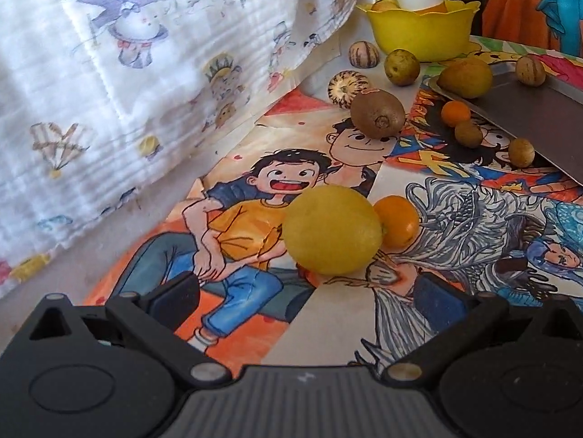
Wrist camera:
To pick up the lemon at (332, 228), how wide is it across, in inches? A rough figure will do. 2 in
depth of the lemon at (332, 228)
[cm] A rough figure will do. 19 cm
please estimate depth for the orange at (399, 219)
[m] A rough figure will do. 0.21 m
